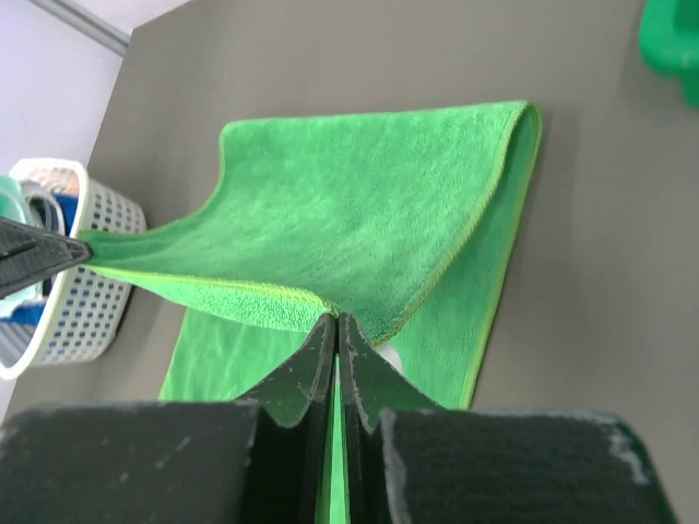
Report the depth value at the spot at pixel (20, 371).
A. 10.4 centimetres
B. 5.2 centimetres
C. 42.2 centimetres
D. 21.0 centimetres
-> C
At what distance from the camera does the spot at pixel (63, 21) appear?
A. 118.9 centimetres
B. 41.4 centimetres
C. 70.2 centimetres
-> C
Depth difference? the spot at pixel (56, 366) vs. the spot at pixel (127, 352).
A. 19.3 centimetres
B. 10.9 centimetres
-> B
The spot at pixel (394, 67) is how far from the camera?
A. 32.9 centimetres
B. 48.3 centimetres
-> A
